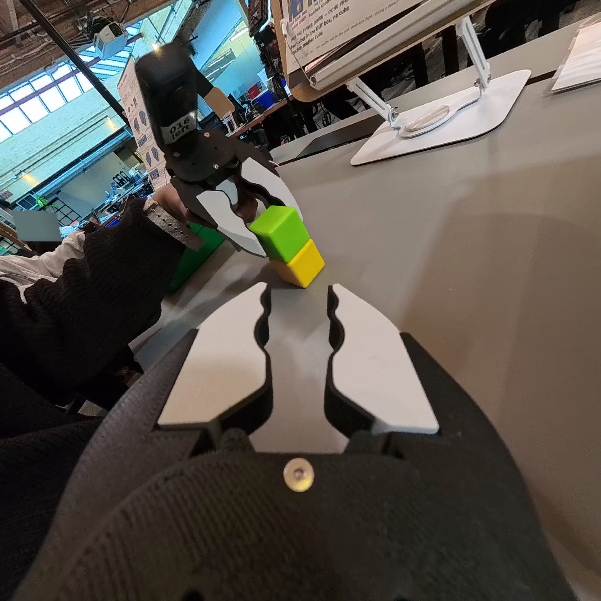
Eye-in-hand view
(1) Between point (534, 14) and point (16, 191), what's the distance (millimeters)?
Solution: 7668
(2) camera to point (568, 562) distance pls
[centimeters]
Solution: 9.9
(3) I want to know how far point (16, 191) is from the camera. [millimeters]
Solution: 4908
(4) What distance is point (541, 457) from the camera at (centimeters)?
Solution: 11.9
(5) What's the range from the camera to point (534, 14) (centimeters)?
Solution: 131.4
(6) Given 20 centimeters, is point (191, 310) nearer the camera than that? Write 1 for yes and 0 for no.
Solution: 0
